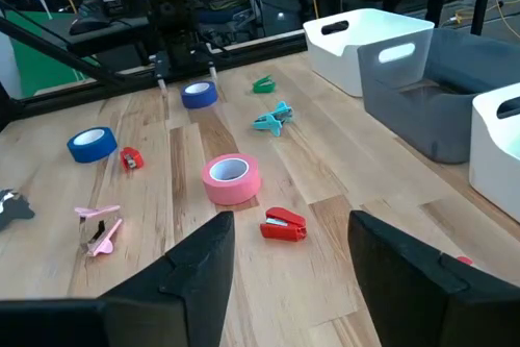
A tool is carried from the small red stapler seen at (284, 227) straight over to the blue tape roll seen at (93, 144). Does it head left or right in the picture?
left
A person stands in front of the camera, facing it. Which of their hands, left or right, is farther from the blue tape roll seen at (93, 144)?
left
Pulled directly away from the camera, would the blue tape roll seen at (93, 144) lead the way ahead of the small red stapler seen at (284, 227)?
yes
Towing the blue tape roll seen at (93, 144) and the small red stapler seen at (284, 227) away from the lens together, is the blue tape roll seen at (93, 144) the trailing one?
no
